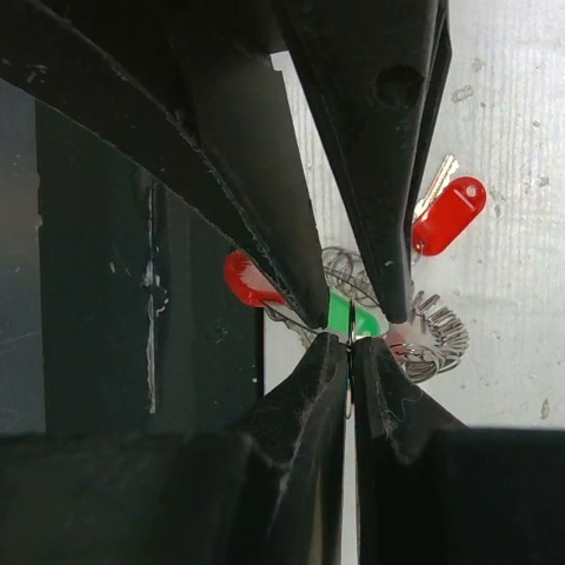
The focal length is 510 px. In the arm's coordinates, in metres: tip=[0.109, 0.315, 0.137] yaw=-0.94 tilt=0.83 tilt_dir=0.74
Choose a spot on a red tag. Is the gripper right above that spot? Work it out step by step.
Red tag: pixel (458, 205)
Where the gripper would land: (383, 302)
Gap right in the image ≈ 0.041 m
Gap up in the image ≈ 0.052 m
Image right, in the arm's axes = (cos(yaw), sin(yaw)) = (cos(-0.94), sin(-0.94)) = (0.590, -0.808)
Image up, in the arm's axes = (-sin(yaw), cos(yaw)) = (0.808, 0.590)
Move = gap right × image right + gap up × image up = 0.041 × (0.590, -0.808) + 0.052 × (0.808, 0.590) = (0.066, -0.002) m
New position = tip + move = (0.109, 0.315) + (0.066, -0.002) = (0.175, 0.313) m
Distance to move = √(0.066² + (-0.002)²) = 0.066 m
Lined up (within 0.02 m)? 0.066 ≥ 0.02, so no
